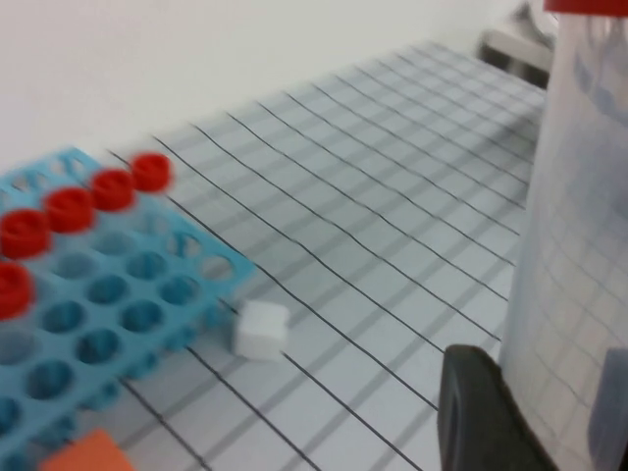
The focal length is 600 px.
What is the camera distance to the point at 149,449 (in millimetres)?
357

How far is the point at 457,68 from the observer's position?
3.227 ft

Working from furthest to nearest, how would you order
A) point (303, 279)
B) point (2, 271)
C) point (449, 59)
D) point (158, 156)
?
point (449, 59), point (303, 279), point (158, 156), point (2, 271)

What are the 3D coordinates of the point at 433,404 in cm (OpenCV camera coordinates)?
(8.2, 11.5, 42.1)

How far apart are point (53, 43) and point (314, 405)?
1.130 feet

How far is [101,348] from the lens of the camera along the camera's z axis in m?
0.360

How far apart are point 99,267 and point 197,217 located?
169 millimetres

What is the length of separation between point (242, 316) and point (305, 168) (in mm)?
262

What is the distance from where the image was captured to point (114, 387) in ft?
1.240

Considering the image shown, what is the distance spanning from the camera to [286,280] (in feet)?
1.634

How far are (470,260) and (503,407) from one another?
49.0 centimetres

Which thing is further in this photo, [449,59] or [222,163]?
[449,59]

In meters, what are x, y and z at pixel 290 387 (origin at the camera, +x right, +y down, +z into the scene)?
(-0.017, 0.100, 0.411)

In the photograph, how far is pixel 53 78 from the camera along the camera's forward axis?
49.2cm

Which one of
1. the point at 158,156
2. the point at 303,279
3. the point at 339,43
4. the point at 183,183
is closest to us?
the point at 158,156

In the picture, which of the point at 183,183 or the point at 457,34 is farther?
the point at 457,34

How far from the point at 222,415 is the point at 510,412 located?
32.2 centimetres

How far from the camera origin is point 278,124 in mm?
721

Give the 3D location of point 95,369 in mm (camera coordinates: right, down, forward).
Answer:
(-122, 71, 332)

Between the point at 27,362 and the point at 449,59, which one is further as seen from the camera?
the point at 449,59

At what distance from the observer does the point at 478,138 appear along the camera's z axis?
78.5 centimetres

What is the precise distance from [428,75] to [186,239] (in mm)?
623

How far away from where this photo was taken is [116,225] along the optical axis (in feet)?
1.287
